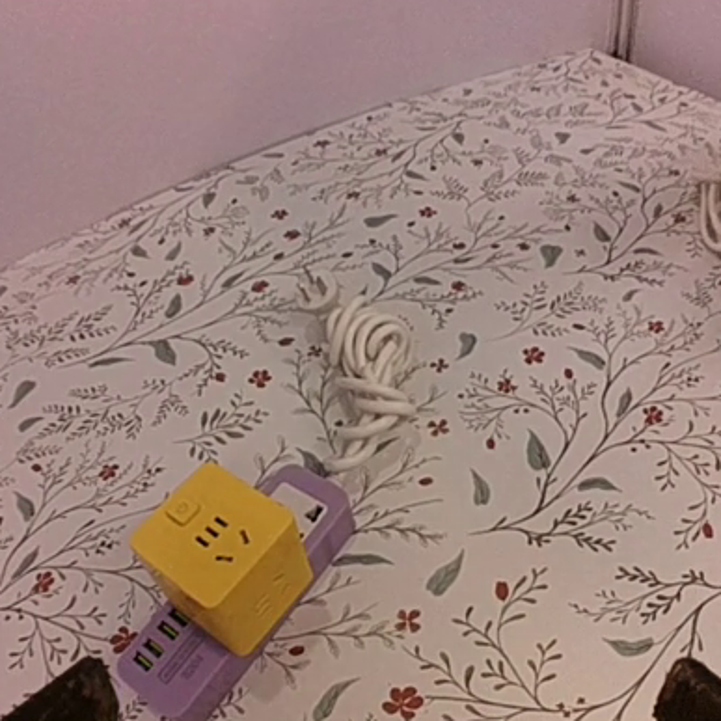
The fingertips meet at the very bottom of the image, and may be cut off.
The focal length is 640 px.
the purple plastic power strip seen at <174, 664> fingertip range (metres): 0.241
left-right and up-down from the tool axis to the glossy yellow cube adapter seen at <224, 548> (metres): left 0.071, down 0.092
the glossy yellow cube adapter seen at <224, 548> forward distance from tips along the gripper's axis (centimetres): 14.8
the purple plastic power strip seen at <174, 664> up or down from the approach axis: down
